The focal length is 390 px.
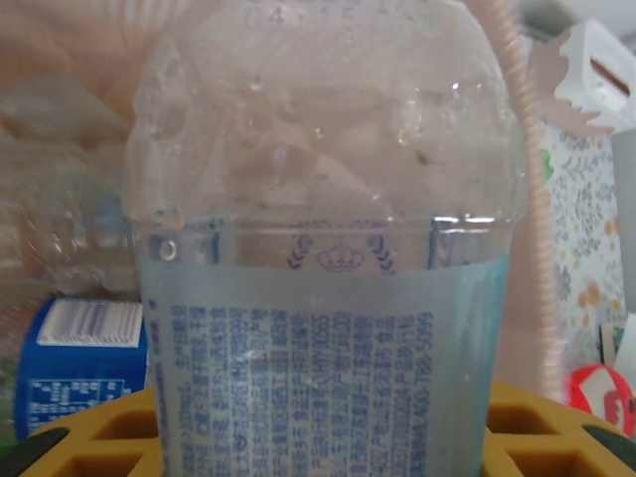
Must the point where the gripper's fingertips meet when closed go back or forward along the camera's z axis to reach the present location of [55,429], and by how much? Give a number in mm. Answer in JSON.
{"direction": "back", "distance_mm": 30}

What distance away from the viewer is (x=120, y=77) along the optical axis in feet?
0.580

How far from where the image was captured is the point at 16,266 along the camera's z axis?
0.144 metres

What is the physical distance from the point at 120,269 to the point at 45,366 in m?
0.043

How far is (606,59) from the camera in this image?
60.0 cm

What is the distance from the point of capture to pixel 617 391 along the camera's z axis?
0.559 metres

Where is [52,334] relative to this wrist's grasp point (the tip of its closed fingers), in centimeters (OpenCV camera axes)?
(-9.9, 0.0, 5.0)

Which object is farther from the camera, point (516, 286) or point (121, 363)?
point (121, 363)

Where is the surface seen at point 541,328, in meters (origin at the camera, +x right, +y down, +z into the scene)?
(0.063, 0.025, 0.108)

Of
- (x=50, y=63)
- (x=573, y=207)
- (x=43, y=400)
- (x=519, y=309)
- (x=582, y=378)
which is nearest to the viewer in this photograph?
(x=519, y=309)

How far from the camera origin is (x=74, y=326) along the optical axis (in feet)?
0.483

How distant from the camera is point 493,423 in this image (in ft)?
0.235

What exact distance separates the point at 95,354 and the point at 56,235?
0.048 metres

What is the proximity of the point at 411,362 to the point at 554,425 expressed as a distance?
0.093ft

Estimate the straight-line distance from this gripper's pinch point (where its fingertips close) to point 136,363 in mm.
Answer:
91

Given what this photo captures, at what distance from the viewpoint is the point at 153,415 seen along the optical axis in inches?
2.79

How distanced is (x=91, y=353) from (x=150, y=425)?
0.090m

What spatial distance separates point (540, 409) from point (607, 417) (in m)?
0.642

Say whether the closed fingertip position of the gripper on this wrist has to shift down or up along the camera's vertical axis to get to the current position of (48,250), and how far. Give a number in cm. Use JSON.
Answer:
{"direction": "up", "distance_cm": 3.0}

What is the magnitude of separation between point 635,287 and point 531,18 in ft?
1.857

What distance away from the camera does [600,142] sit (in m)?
0.755

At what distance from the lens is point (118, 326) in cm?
15.4

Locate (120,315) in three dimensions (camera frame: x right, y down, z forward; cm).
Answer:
(-7.8, 3.1, 15.8)

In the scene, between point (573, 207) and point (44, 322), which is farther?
point (573, 207)

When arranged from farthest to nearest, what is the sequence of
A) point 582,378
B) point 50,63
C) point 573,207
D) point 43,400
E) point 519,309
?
point 573,207
point 582,378
point 50,63
point 43,400
point 519,309

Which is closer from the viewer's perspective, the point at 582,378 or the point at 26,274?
the point at 26,274

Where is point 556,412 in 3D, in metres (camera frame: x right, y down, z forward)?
(0.041, 0.030, 0.066)
